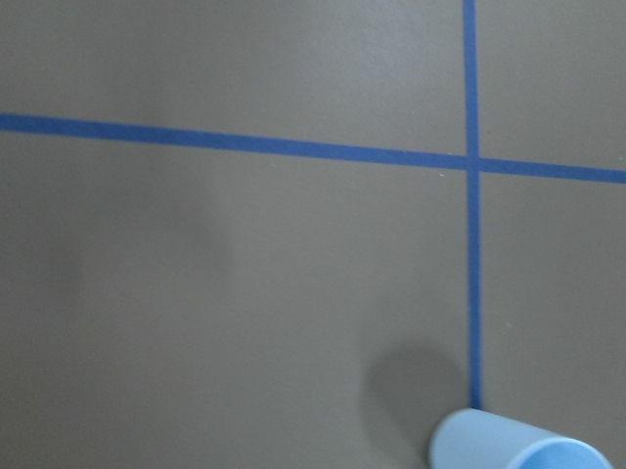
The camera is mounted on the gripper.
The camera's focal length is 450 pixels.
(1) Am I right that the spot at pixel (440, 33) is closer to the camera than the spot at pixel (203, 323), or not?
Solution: No
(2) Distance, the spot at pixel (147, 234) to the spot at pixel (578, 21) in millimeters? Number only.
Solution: 357
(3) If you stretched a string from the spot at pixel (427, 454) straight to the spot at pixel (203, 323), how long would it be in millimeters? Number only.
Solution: 172
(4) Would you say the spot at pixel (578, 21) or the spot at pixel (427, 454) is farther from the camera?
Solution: spot at pixel (578, 21)
